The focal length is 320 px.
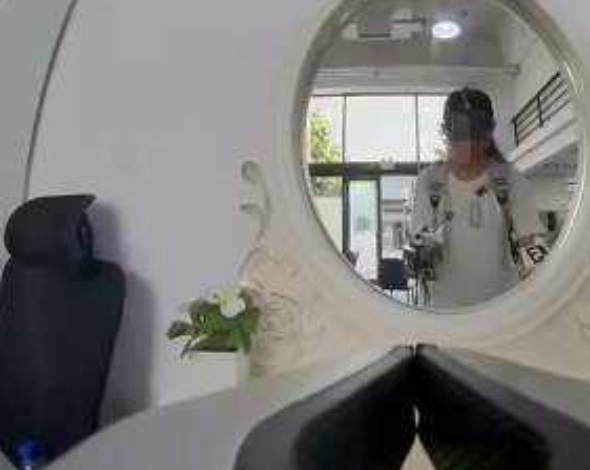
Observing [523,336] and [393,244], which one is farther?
[393,244]

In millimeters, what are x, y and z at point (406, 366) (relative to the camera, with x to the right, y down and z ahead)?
(34, 45, 98)

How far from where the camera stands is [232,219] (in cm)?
54.4

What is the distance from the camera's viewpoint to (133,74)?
2.343 ft

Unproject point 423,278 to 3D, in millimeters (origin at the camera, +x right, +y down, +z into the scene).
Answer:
(183, 67, 440)

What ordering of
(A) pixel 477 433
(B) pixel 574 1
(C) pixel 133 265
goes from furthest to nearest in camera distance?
(C) pixel 133 265, (B) pixel 574 1, (A) pixel 477 433

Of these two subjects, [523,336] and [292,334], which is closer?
[523,336]

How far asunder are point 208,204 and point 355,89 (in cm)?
32.3

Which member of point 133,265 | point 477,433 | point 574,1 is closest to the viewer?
point 477,433

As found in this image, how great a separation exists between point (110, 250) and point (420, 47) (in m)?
0.77

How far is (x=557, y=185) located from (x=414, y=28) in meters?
0.36

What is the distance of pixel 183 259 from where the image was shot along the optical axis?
634 millimetres

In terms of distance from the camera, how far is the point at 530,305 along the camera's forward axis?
1.103 feet

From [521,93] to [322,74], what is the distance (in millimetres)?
334

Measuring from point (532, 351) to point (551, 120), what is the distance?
1.172 ft

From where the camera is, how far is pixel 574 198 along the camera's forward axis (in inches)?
13.20

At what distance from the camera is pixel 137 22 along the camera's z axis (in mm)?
725

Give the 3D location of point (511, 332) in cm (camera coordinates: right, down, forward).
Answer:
(27.1, 13.9, 34.6)

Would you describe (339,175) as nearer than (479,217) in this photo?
No

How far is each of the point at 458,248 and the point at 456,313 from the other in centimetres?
9.8

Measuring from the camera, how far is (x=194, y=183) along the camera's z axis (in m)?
0.62

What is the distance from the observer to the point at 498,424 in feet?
0.20

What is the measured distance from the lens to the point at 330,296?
446 mm
